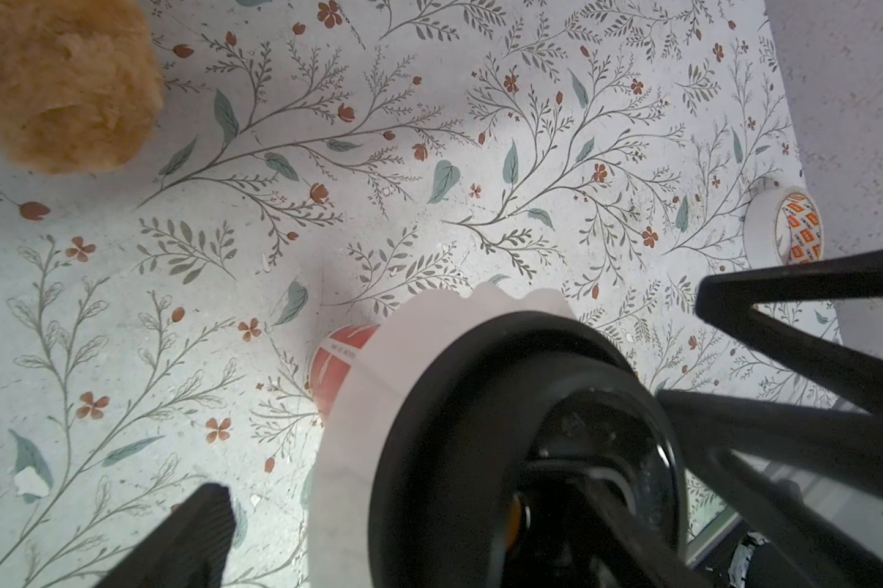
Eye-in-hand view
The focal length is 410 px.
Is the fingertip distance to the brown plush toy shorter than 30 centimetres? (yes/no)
Yes.
